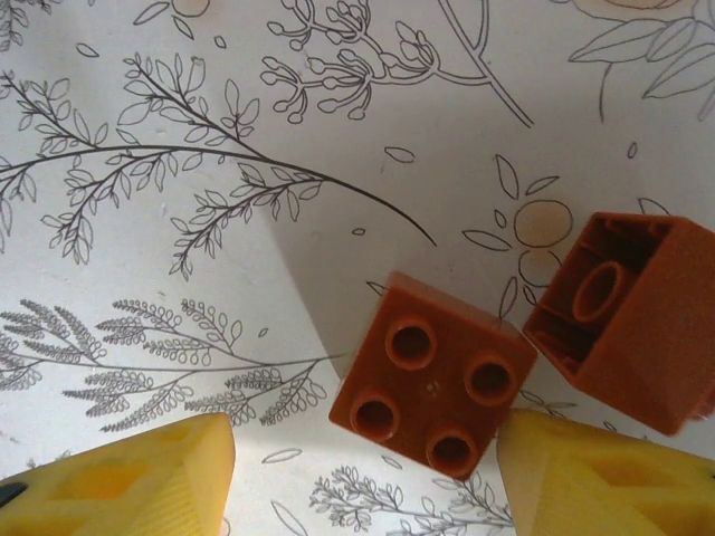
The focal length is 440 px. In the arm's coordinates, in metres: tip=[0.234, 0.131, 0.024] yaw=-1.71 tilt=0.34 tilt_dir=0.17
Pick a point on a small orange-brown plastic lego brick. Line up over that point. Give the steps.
Small orange-brown plastic lego brick: pixel (438, 373)
Going straight down, the gripper lands at: (366, 433)
Gap right in the picture ≈ 0.015 m
Gap up in the picture ≈ 0.016 m
Picture right, in the arm's axes = (cos(yaw), sin(yaw)) = (cos(-1.71), sin(-1.71)) = (-0.139, -0.990)
Picture up, in the arm's axes = (-sin(yaw), cos(yaw)) = (0.990, -0.139)
Move = gap right × picture right + gap up × picture up = 0.015 × (-0.139, -0.990) + 0.016 × (0.990, -0.139) = (0.014, -0.017) m
Goal = tip + move = (0.234, 0.131) + (0.014, -0.017) = (0.248, 0.114) m
Distance to move = √(0.014² + (-0.017)²) = 0.022 m
Lined up already (within 0.02 m)? 0.022 ≥ 0.02, so no
